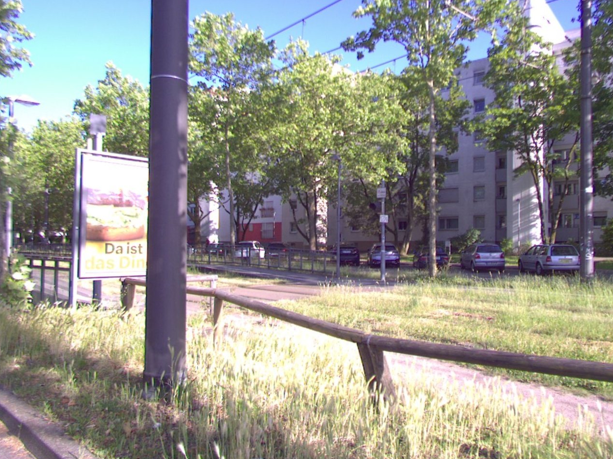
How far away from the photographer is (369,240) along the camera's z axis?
5327 cm

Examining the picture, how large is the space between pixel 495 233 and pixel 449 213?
5038 millimetres

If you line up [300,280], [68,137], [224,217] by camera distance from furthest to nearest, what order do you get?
[224,217] → [68,137] → [300,280]

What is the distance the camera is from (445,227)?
1865 inches

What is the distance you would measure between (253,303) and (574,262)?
15860mm

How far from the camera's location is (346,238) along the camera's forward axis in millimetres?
55332

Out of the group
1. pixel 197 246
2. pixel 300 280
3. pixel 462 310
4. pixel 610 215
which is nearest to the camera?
pixel 462 310

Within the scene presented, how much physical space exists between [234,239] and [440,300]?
2286 inches

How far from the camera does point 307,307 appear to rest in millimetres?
10172

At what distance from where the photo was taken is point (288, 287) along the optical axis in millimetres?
15563

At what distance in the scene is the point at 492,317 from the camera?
839 cm

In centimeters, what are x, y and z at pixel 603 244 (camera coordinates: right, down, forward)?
(2455, 122, 3789)

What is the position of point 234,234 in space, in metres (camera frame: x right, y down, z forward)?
(-9.90, 0.74, 67.78)

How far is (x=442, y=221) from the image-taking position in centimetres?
4801

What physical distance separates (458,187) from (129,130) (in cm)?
3004

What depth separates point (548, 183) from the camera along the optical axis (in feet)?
131

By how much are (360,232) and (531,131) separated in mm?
23614

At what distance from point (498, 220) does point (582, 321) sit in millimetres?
39967

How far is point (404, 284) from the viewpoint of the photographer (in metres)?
15.8

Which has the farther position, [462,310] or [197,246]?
[197,246]

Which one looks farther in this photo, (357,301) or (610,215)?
(610,215)

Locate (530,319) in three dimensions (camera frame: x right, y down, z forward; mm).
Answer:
(3676, 1431, 7604)
